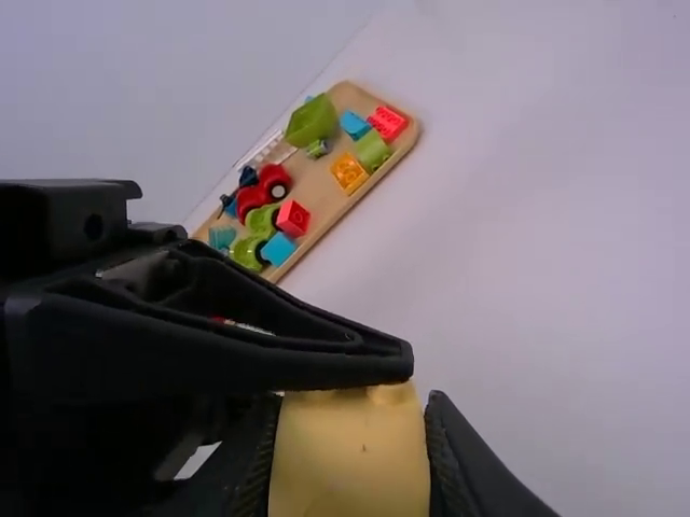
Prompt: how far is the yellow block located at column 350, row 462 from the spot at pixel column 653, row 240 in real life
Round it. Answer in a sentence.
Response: In the real scene, the spot at pixel column 653, row 240 and the yellow block located at column 350, row 462 are separated by 26cm, point to point.

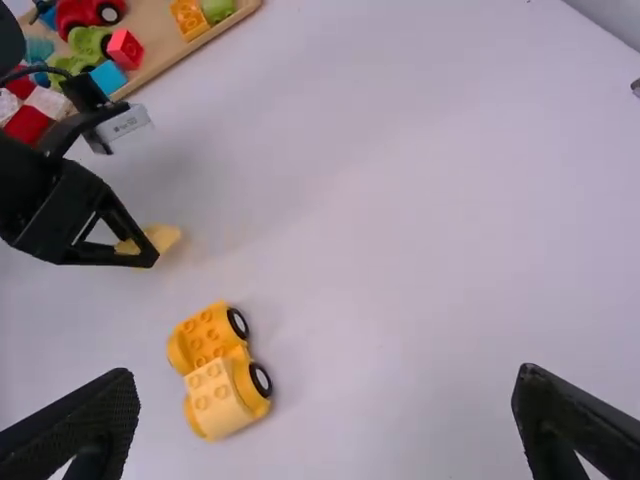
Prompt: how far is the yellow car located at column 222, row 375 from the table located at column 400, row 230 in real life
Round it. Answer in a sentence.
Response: In the real scene, the table located at column 400, row 230 and the yellow car located at column 222, row 375 are separated by 17cm, point to point.

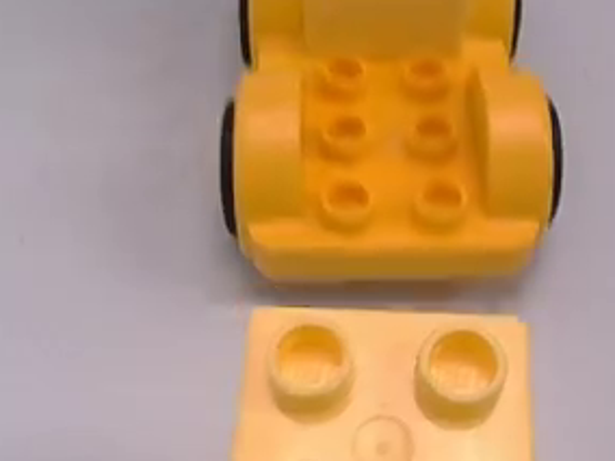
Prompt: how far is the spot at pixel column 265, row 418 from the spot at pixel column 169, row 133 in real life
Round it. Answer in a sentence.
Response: In the real scene, the spot at pixel column 169, row 133 and the spot at pixel column 265, row 418 are separated by 11cm, point to point.

